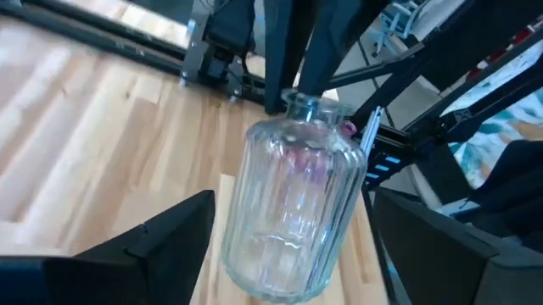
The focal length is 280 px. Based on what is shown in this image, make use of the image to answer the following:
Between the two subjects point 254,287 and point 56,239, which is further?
point 56,239

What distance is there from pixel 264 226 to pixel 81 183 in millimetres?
349

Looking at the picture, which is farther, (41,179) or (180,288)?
(41,179)

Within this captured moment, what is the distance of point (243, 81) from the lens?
0.60 meters

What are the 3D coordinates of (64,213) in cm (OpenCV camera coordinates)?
(-25.7, 7.2, 33.5)

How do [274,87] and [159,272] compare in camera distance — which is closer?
[159,272]

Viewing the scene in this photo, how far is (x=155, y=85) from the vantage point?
0.52 m

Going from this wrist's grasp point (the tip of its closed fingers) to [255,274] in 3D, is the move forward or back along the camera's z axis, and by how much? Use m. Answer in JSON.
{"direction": "forward", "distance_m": 0.018}

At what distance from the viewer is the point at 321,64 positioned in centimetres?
11.6

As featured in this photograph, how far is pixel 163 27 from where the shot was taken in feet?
2.01

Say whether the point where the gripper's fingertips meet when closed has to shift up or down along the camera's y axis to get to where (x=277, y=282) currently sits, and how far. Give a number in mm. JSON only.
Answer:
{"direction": "down", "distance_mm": 40}

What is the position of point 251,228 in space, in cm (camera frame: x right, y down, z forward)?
(-1.0, 3.3, 12.4)

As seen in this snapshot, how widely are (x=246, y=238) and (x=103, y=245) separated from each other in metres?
0.07

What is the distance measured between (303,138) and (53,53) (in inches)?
21.17

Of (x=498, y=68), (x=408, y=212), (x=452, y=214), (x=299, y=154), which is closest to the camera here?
(x=408, y=212)

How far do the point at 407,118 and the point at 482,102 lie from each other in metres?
2.49

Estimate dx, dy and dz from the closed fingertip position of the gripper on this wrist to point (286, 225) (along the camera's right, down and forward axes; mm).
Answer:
(-4, 12, 9)

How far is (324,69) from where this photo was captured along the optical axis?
0.12m

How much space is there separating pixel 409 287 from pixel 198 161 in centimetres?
41.6

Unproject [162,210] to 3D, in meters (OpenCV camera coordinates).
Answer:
(-0.158, 0.079, 0.391)

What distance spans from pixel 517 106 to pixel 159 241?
8.043 feet

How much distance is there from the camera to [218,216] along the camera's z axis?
0.42 m

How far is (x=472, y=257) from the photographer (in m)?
0.06

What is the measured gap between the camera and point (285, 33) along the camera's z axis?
0.12 meters

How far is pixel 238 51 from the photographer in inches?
19.92

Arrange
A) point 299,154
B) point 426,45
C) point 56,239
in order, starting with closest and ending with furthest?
1. point 299,154
2. point 56,239
3. point 426,45

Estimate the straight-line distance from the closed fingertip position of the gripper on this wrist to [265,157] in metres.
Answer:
0.02
